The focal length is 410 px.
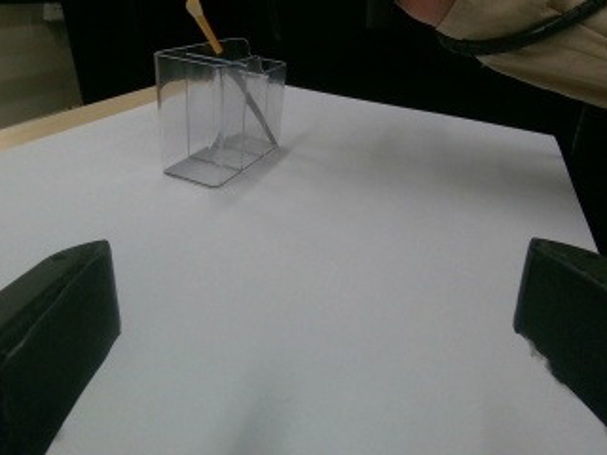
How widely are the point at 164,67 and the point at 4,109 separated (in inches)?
58.70

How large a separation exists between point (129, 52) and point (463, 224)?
1.269 m

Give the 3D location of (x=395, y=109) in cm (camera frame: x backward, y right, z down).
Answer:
(-61.5, 13.4, -17.4)

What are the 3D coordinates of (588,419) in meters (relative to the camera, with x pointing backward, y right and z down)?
(-0.199, 0.132, 0.089)

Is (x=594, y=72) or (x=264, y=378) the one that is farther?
(x=594, y=72)

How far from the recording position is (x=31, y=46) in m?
1.427

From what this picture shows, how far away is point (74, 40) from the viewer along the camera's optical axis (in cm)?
120.9

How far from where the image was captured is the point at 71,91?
1.640 m

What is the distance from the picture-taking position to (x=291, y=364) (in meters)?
0.200

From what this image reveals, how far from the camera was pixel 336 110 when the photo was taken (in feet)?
1.895

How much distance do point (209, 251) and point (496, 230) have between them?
0.229 metres

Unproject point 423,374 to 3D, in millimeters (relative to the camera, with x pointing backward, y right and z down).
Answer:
(-208, 59, 73)

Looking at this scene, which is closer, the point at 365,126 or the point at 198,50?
the point at 198,50

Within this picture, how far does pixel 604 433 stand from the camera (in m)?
0.194

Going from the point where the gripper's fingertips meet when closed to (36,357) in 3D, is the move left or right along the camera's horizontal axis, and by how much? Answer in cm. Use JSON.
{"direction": "left", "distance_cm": 4.1}

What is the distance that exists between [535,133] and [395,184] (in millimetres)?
318

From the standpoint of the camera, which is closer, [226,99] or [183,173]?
[226,99]

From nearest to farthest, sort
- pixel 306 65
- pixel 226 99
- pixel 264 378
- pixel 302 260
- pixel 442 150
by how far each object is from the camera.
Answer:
pixel 264 378, pixel 302 260, pixel 226 99, pixel 442 150, pixel 306 65

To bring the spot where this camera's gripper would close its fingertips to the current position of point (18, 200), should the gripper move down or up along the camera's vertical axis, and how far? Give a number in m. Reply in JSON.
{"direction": "up", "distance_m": 0.028}

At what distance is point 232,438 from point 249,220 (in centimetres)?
17.0

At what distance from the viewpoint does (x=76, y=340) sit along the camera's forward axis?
0.222 ft

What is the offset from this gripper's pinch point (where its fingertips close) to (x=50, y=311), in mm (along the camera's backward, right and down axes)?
(53, -41, 6)

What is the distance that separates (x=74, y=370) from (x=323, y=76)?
3.299ft

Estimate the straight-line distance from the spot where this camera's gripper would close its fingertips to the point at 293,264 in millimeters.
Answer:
157

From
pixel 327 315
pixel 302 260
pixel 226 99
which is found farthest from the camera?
pixel 226 99

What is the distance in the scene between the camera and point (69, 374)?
0.065 m

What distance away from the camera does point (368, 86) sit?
92.9 centimetres
